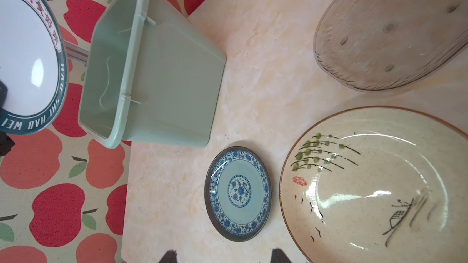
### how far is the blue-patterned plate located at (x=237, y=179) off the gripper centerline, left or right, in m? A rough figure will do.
0.03 meters right.

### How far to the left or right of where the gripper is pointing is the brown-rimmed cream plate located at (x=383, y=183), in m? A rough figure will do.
I'd say 0.18 meters right.

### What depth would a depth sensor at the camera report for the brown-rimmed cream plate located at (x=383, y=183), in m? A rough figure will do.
Looks like 0.20 meters.

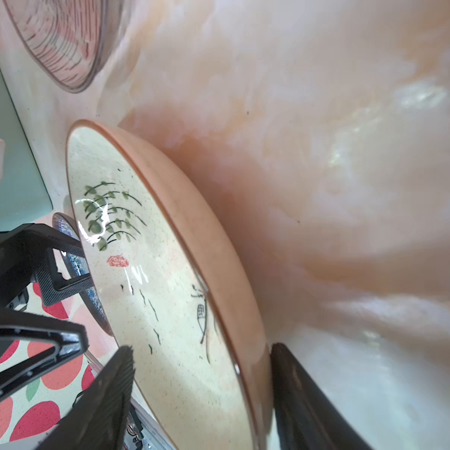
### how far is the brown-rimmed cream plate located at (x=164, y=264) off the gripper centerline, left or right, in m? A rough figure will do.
0.02 meters left.

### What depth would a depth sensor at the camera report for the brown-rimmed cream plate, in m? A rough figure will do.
Looks like 0.16 meters.

